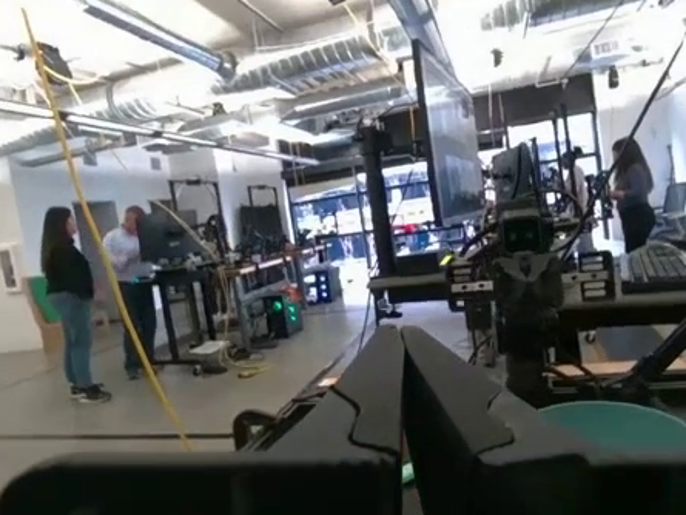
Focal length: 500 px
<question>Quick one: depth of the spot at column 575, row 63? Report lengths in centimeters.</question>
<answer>Approximately 483 cm</answer>
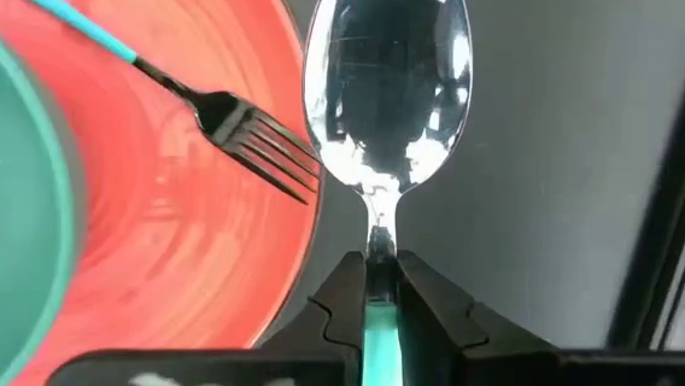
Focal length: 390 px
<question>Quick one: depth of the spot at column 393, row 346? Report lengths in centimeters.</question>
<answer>Approximately 9 cm</answer>
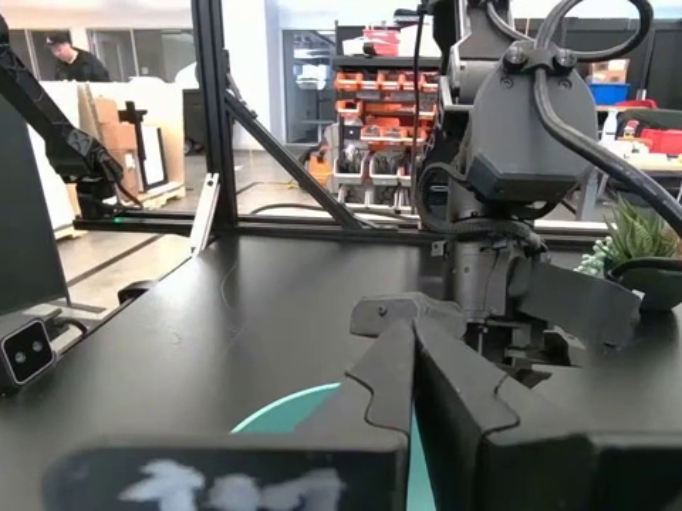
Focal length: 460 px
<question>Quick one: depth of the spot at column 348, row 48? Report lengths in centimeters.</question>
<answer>Approximately 221 cm</answer>
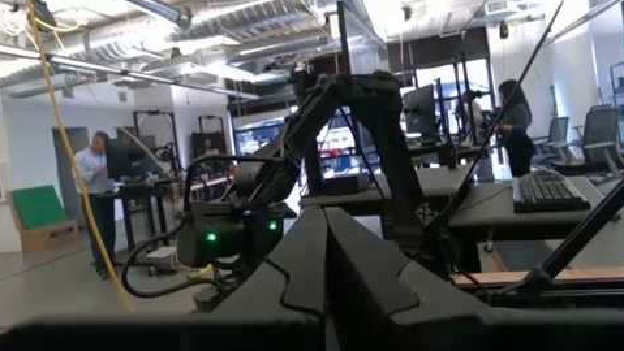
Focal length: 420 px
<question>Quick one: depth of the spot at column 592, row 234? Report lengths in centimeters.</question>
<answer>Approximately 69 cm</answer>
